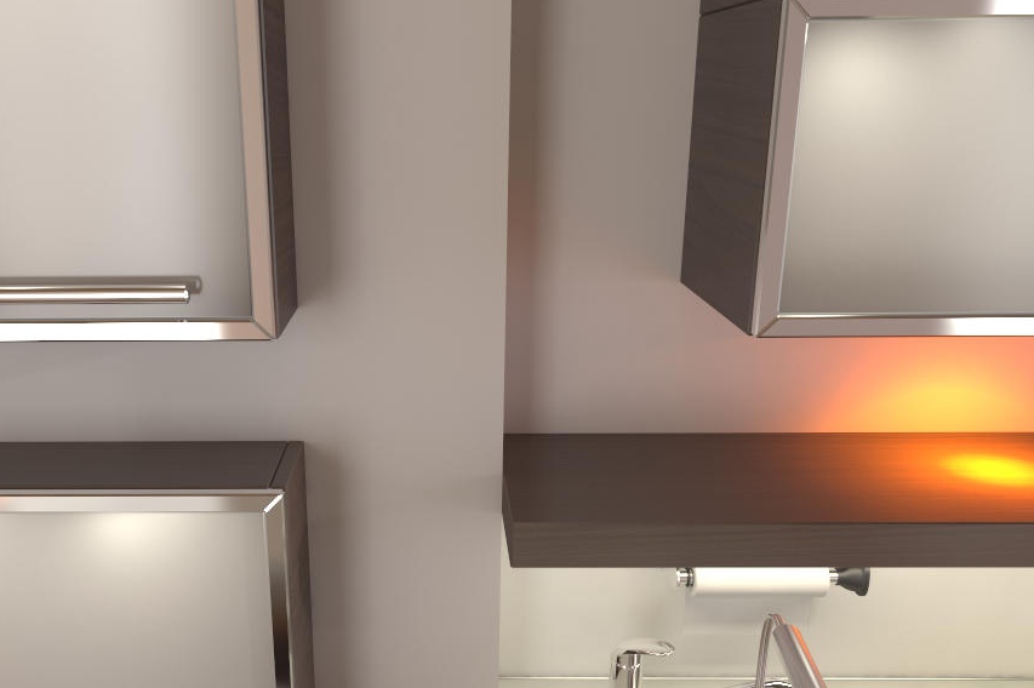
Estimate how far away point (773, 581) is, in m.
1.347
